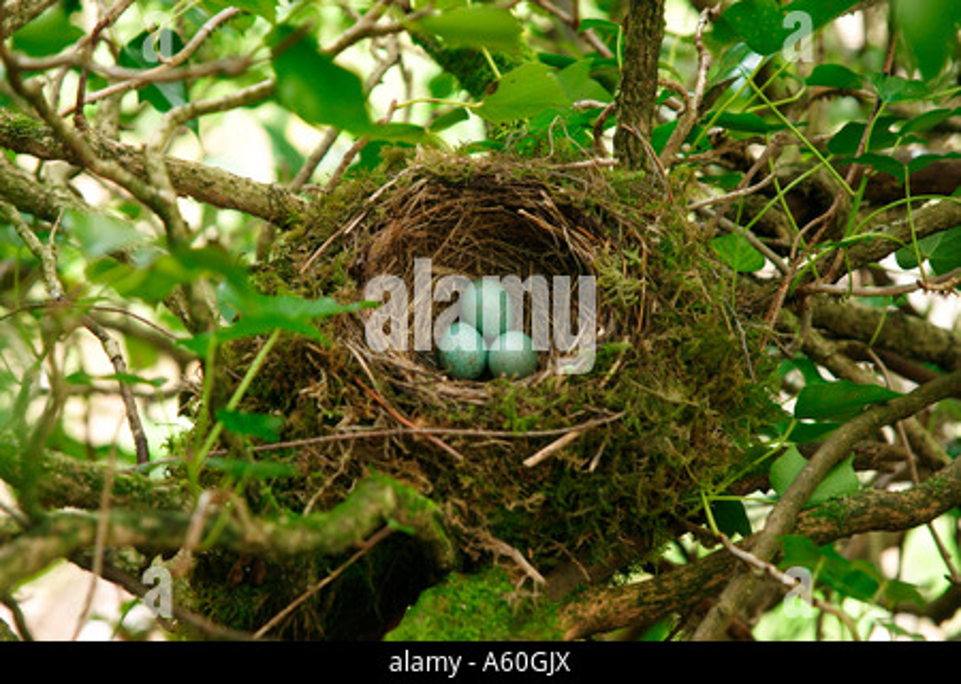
which of the twig at (419,430) and the green leaf at (268,317) does the camera see from farther away
Use a full sentence. Of the pair the twig at (419,430) and the green leaf at (268,317), the one farther out is the twig.
larger object among the twig at (419,430) and the green leaf at (268,317)? Use a full sentence. The bigger of the two, the twig at (419,430) or the green leaf at (268,317), is the twig.
For the log: distance between the twig at (419,430) and the green leaf at (268,317) in millimeters? Use a full sentence. From the twig at (419,430) to the green leaf at (268,317) it is 117 mm.
